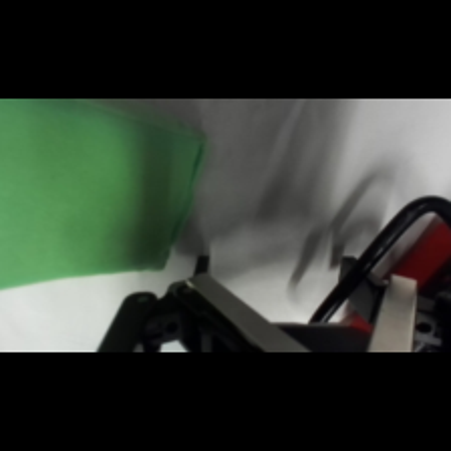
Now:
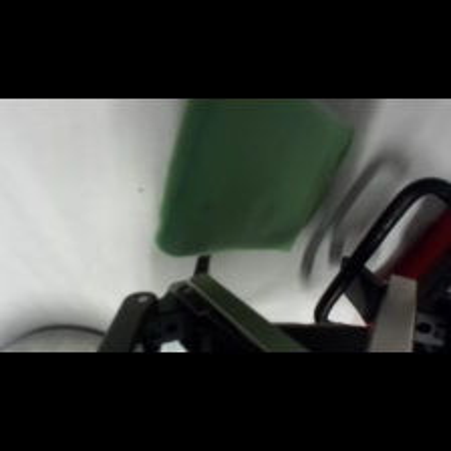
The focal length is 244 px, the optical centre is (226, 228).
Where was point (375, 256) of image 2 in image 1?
[271, 266]
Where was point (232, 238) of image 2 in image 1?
[43, 268]
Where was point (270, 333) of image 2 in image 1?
on the gripper
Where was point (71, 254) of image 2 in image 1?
out of view
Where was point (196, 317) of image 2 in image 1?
on the gripper
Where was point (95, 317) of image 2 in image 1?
out of view
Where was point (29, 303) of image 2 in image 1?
out of view
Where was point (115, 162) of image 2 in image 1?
out of view
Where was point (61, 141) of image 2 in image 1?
out of view
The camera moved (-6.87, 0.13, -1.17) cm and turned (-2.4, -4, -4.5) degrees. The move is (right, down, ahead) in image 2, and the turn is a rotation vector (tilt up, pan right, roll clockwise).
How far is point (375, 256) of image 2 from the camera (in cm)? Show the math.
In image 1: (271, 266)
Lens distortion: small
With the camera's turn undone = (271, 266) rotated by (2.4, 4, 4.5) degrees = (286, 260)
Disparity in x = 286 - 375 = -89 px
Pixels from centre = 286 - 226 = 60 px
Depth = (focal length * move right - pixels from centre * move ahead) / disparity = (244 * (-6.87) - 60 * (-1.17)) / (-89) = (-1676.28 - (-70.2)) / (-89) = -1606.08 / (-89) = 18.0 cm
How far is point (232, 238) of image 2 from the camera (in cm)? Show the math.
In image 1: (43, 268)
Lens distortion: small
With the camera's turn undone = (43, 268) rotated by (2.4, 4, 4.5) degrees = (67, 243)
Disparity in x = 67 - 232 = -165 px
Pixels from centre = 67 - 226 = -159 px
Depth = (focal length * move right - pixels from centre * move ahead) / disparity = (244 * (-6.87) - (-159) * (-1.17)) / (-165) = (-1676.28 - 186.03) / (-165) = -1862.31 / (-165) = 11.3 cm
